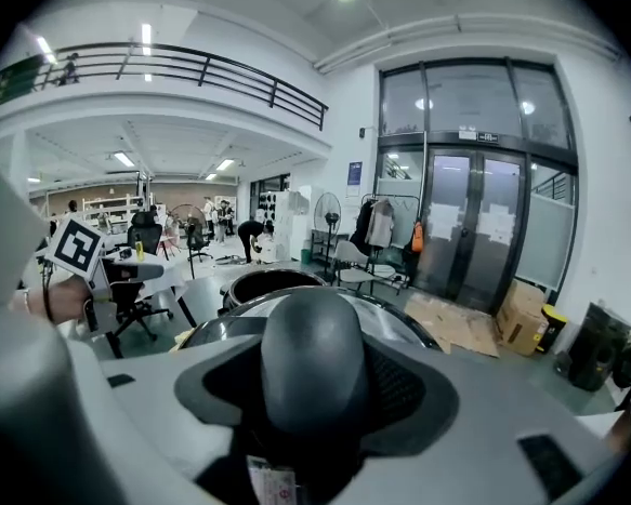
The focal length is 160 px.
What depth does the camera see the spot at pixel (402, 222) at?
106.8 inches.
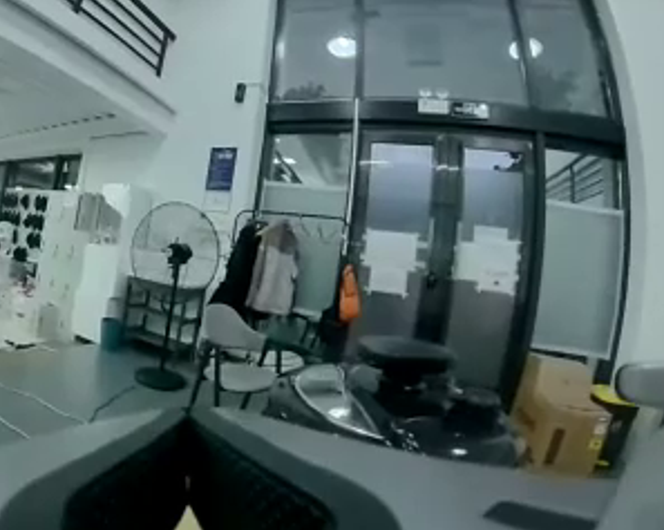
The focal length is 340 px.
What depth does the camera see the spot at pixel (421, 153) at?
127.4 inches.
